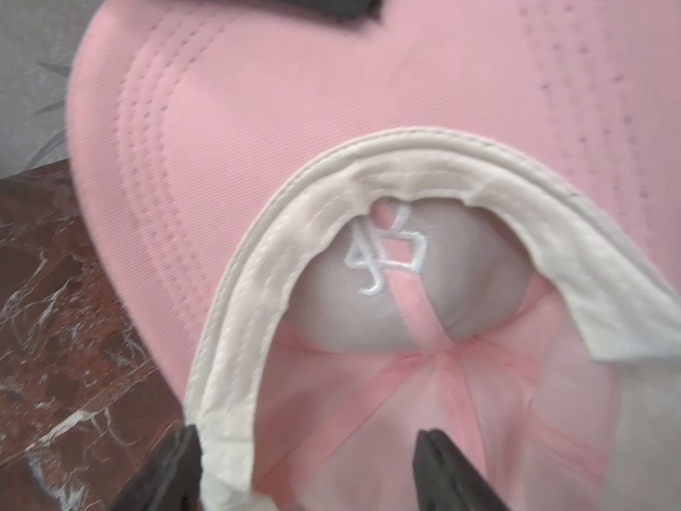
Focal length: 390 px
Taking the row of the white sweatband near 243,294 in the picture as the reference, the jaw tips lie below it.
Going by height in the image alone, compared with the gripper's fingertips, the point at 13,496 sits lower.
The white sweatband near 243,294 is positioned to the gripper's left.
